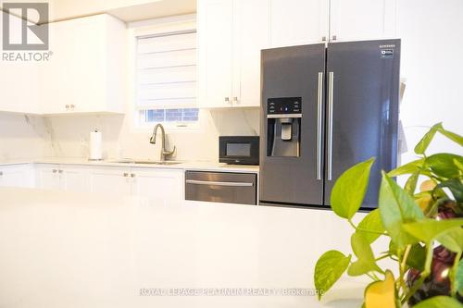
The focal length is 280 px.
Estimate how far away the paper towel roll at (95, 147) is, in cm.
324.0
